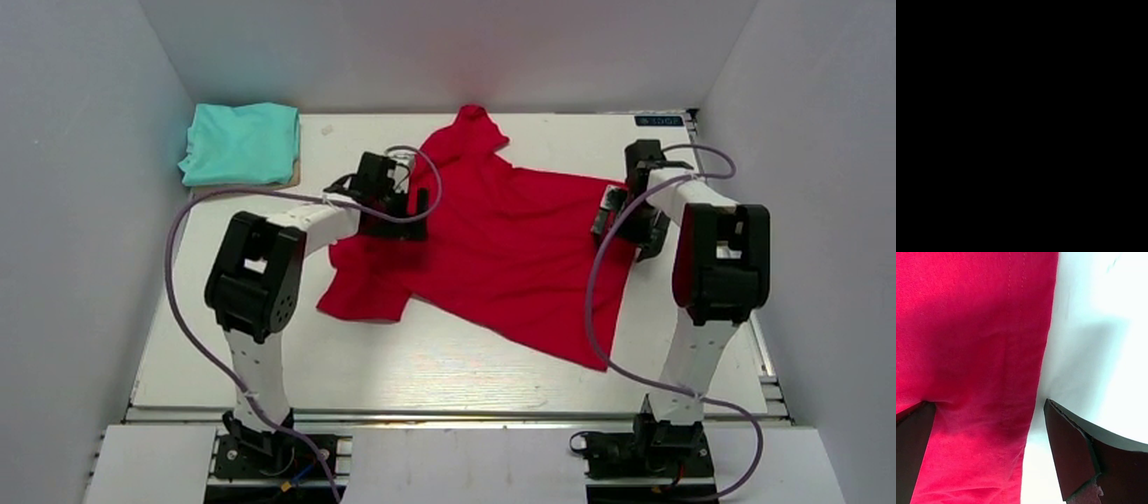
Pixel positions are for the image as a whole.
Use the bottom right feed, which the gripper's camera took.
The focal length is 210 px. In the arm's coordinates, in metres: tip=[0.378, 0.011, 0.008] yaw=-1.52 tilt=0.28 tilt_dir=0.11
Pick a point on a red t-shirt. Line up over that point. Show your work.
Red t-shirt: pixel (935, 330)
Going straight down, the gripper lands at: (989, 404)
Offset right in the image ≈ -0.029 m
Offset up in the image ≈ 0.058 m
Image right, in the arm's axes = (cos(yaw), sin(yaw)) = (cos(-1.52), sin(-1.52)) = (0.051, -0.999)
Image up, in the arm's axes = (-sin(yaw), cos(yaw)) = (0.999, 0.051)
Move = offset right * image right + offset up * image up = -0.029 * (0.051, -0.999) + 0.058 * (0.999, 0.051) = (0.056, 0.032) m
New position = tip + move = (0.378, 0.011) + (0.056, 0.032) = (0.434, 0.043) m
Length of the move = sqrt(0.056^2 + 0.032^2) = 0.064 m
Lined up to begin with (within 0.02 m)? 0.064 >= 0.02, so no
